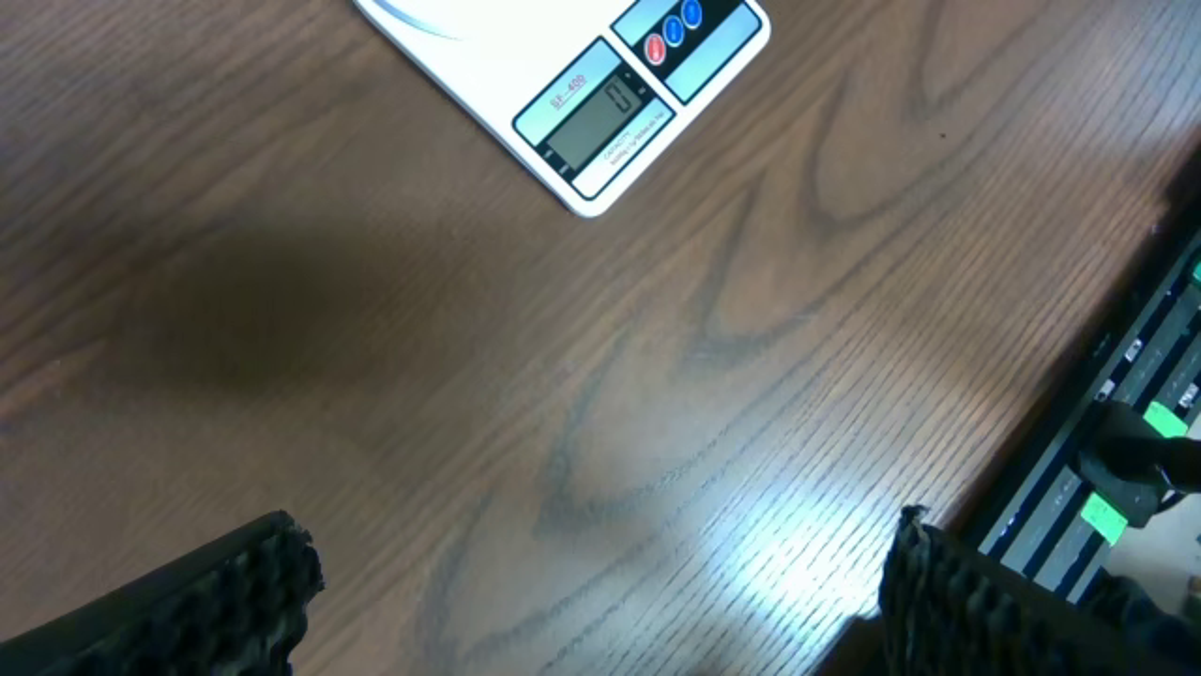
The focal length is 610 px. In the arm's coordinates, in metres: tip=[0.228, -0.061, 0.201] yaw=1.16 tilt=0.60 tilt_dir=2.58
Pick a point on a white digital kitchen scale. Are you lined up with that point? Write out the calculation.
White digital kitchen scale: pixel (586, 76)
Going straight down, the gripper lands at: (560, 463)
Gap right in the picture ≈ 0.008 m
Gap up in the picture ≈ 0.192 m
Picture right, in the arm's axes = (cos(yaw), sin(yaw)) = (cos(1.16), sin(1.16)) = (0.399, 0.917)
Picture up, in the arm's axes = (-sin(yaw), cos(yaw)) = (-0.917, 0.399)
Move = gap right · picture right + gap up · picture up = 0.008 · (0.399, 0.917) + 0.192 · (-0.917, 0.399) = (-0.173, 0.084) m
Goal = tip + move = (0.228, -0.061) + (-0.173, 0.084) = (0.055, 0.023) m
Distance to move = √((-0.173)² + 0.084²) = 0.192 m
Lined up (within 0.02 m)? 0.192 ≥ 0.02, so no
